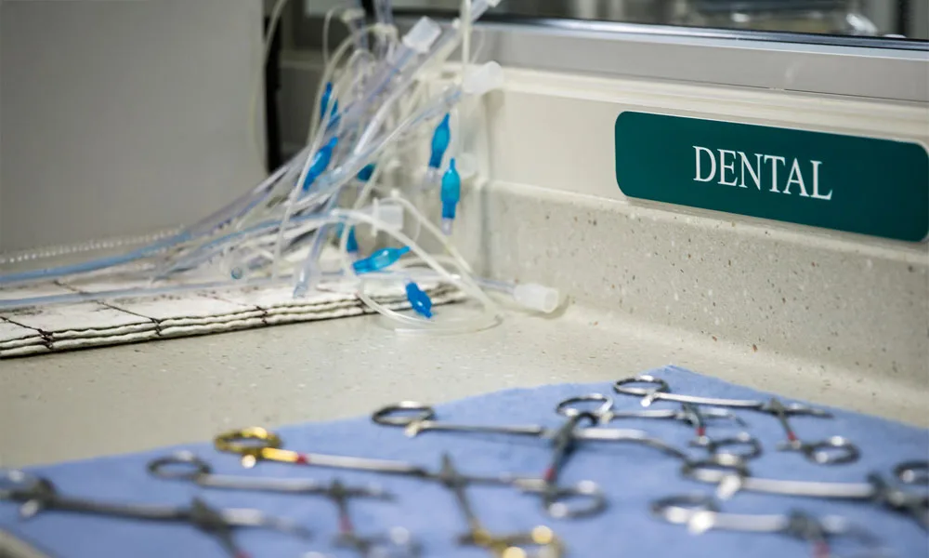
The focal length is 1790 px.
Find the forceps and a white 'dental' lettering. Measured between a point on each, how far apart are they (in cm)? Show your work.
Forceps: pixel (556, 437), depth ≈ 81.2 cm
White 'dental' lettering: pixel (757, 171), depth ≈ 92.5 cm
Gap across the image ≈ 16.9 cm
Depth gap = 92.5 − 81.2 = 11.3 cm
Distance = √(gap across the image² + depth gap²) = √(16.9² + 11.3²) = 20.3 cm
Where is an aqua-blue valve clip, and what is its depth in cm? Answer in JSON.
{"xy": [450, 195], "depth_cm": 107.5}
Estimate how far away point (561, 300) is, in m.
1.055
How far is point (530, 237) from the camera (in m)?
1.072
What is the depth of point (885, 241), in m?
0.881
